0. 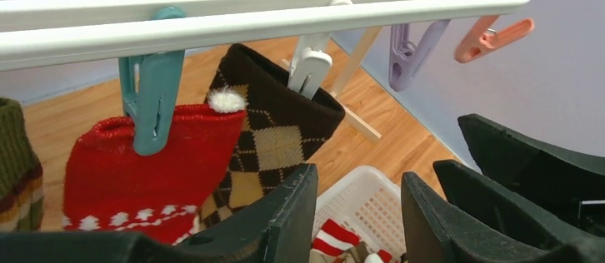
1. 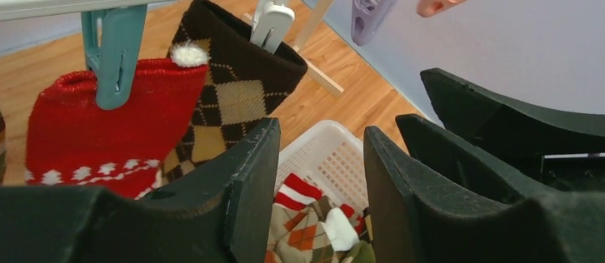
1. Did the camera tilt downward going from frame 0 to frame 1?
yes
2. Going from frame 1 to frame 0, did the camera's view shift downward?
no
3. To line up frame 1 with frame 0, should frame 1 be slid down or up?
down
